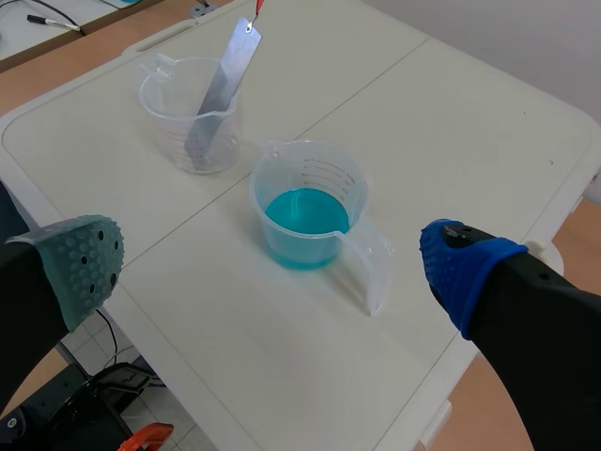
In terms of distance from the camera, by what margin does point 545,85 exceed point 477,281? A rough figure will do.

51 centimeters

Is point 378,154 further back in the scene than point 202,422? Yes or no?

yes

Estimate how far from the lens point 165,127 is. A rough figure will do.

33 centimeters

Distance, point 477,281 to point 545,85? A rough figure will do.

66 centimeters

